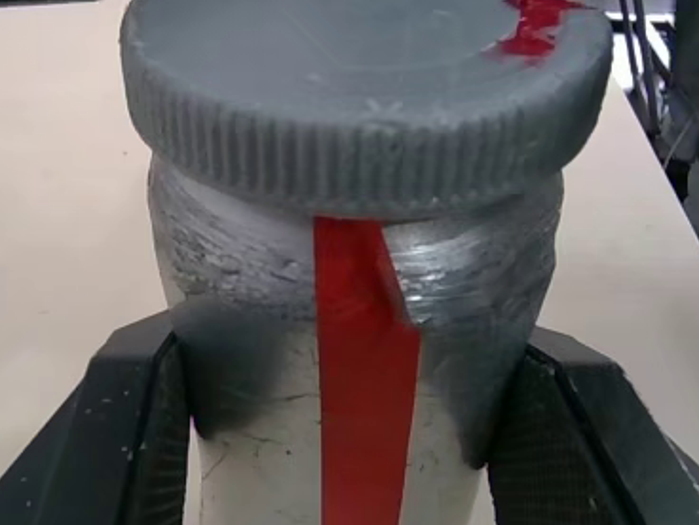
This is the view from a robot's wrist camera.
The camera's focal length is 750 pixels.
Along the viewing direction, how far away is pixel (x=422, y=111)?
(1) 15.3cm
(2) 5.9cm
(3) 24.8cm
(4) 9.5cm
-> 2
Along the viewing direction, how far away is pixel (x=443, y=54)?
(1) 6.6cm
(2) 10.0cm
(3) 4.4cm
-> 1
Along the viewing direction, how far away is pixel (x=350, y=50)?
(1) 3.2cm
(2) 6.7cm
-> 2
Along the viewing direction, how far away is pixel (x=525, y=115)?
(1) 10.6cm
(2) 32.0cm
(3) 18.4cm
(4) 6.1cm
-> 4
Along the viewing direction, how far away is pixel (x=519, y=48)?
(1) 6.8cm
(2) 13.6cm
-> 1
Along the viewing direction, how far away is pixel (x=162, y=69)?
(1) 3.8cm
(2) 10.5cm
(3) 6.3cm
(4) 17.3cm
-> 3
